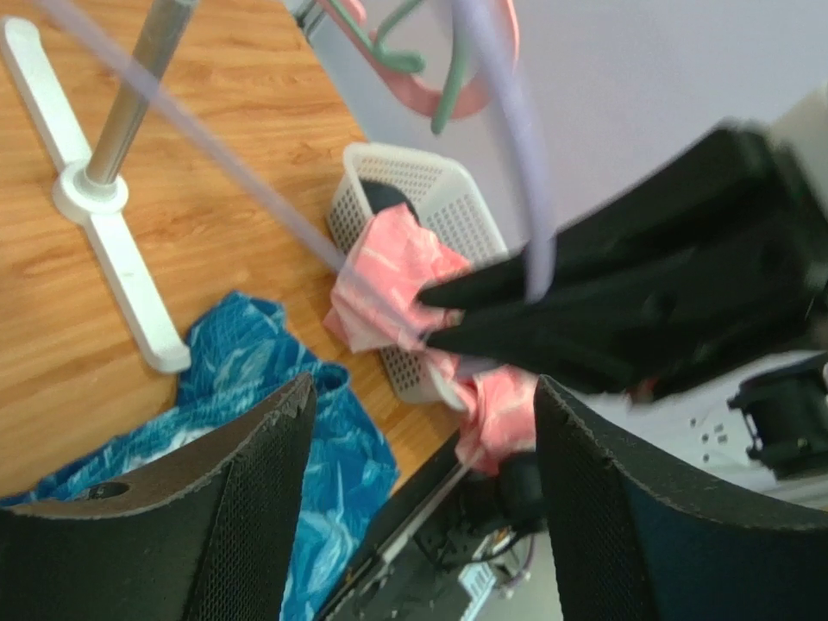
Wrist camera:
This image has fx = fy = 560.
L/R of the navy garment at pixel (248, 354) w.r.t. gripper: Left
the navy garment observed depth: 54.1 cm
